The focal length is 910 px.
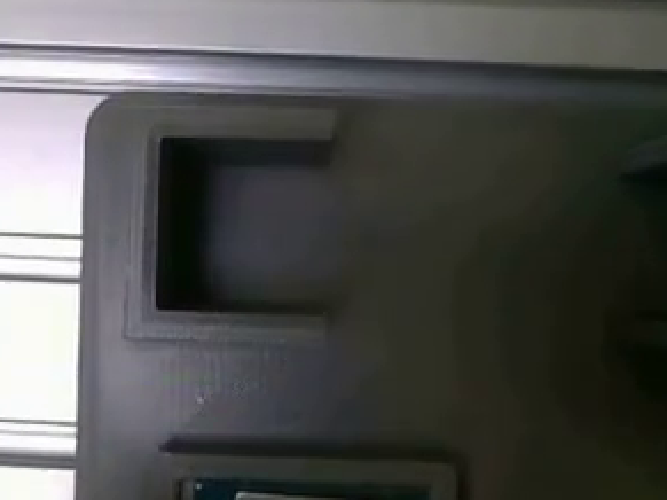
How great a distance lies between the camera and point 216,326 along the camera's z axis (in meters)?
0.14

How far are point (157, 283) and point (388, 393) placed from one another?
59 millimetres

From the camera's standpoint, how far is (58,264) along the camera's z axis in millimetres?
186

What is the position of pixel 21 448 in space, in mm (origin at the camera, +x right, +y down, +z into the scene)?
(-66, 42, 185)

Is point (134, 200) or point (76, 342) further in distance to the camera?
point (76, 342)

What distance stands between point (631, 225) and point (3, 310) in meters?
0.13

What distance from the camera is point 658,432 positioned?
189 millimetres

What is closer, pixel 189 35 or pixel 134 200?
pixel 134 200

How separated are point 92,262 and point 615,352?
0.352ft

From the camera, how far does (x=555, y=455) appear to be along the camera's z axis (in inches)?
7.37

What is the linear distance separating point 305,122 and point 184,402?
0.07 metres

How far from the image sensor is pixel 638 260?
18.9 centimetres

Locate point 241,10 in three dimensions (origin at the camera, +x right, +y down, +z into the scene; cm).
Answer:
(-1.9, -5.0, 19.0)

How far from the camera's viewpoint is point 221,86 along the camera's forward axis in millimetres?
190

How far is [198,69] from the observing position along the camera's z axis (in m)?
0.19

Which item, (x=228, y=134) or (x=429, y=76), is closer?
(x=228, y=134)

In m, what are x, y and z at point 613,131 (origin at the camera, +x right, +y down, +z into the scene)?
(0.055, -0.023, 0.190)

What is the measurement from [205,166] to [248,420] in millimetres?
52

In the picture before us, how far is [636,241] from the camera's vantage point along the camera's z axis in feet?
0.62

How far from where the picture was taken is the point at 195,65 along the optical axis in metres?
0.19
